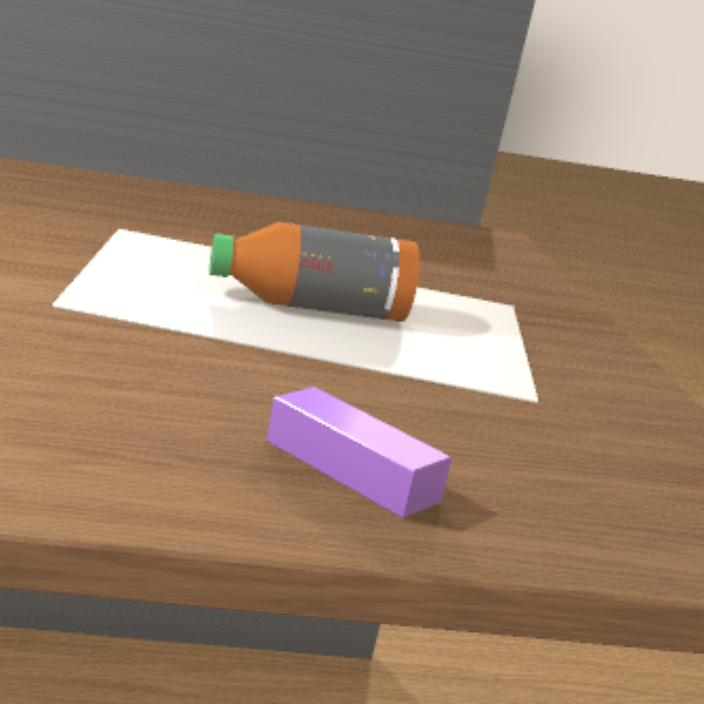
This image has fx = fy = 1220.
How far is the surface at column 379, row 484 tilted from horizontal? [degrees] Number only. 90
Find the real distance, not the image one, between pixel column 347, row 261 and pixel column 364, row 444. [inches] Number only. 10.4
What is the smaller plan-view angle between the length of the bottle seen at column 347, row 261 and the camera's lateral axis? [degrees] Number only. 8
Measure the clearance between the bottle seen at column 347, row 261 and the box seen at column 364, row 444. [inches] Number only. 7.4
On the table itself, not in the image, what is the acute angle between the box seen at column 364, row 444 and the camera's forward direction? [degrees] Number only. 54
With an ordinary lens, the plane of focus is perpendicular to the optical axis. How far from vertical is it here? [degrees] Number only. 20
